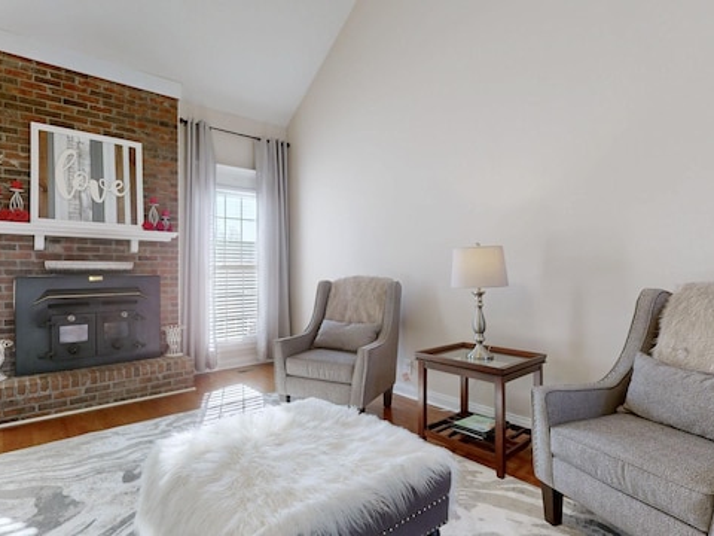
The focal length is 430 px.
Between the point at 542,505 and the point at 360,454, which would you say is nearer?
the point at 360,454

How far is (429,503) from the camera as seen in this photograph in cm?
145

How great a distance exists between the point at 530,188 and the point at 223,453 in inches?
98.1

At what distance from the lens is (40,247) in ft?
10.8

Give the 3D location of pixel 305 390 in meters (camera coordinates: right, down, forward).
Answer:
(-0.39, 0.91, 3.16)

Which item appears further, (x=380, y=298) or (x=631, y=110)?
(x=380, y=298)

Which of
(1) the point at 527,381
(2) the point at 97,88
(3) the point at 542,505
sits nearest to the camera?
(3) the point at 542,505

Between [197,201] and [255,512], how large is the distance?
3652mm

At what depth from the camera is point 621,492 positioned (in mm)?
1613

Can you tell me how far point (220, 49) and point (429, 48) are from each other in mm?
1970

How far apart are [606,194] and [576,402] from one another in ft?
4.38

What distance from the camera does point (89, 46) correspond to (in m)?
3.49

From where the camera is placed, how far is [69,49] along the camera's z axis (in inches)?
134

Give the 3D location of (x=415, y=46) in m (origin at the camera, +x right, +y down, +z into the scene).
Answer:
(0.48, -1.86, 3.64)

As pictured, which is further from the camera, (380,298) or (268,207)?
(268,207)

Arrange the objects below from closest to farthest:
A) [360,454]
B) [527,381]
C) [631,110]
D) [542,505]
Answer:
[360,454] < [542,505] < [631,110] < [527,381]

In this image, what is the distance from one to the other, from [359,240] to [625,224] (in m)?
2.18

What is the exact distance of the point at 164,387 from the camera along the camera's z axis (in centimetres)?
363

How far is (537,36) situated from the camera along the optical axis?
9.55 feet

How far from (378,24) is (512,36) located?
4.66 feet

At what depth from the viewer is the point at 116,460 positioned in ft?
7.71

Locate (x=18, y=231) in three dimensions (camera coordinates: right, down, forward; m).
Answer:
(-2.60, -0.28, 3.11)

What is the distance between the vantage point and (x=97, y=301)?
346cm
